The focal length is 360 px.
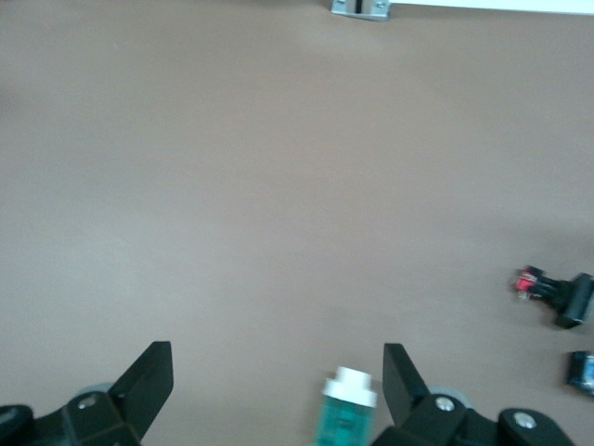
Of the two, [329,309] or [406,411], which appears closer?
[406,411]

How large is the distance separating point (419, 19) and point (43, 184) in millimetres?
565

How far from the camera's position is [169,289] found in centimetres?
40.8

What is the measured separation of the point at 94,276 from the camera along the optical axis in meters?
0.421

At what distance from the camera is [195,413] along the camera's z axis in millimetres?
362

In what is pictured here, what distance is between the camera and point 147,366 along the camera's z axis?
5.08 inches

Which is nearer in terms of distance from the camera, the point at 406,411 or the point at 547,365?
the point at 406,411

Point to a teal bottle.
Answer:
(346, 413)

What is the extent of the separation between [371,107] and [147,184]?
1.002ft

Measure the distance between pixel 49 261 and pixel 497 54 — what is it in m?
0.633

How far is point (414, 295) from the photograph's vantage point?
1.256 feet

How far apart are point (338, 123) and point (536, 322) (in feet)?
1.039

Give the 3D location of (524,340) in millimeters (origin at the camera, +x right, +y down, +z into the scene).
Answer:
(226, 114, 358)

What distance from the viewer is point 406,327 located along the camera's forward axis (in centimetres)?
37.3

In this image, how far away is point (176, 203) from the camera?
444mm

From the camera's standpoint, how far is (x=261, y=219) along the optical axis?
0.427 metres

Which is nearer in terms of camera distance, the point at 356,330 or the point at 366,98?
the point at 356,330

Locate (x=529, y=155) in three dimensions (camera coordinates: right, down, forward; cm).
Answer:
(27.4, -8.5, 42.5)
